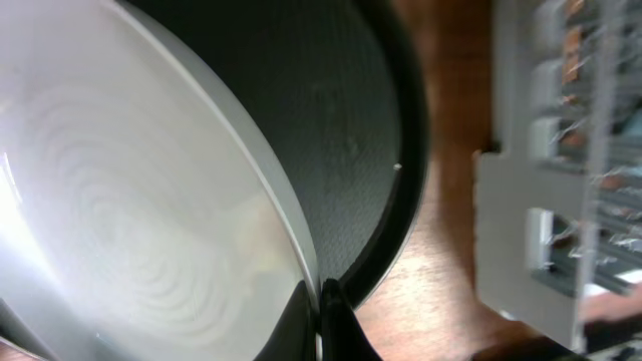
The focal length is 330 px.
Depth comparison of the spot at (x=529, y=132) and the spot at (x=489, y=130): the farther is the spot at (x=489, y=130).
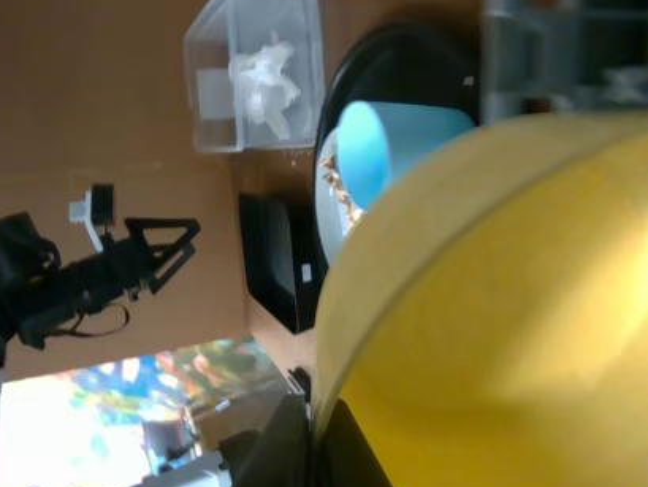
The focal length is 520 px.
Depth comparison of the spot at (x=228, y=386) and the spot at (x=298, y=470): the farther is the spot at (x=228, y=386).
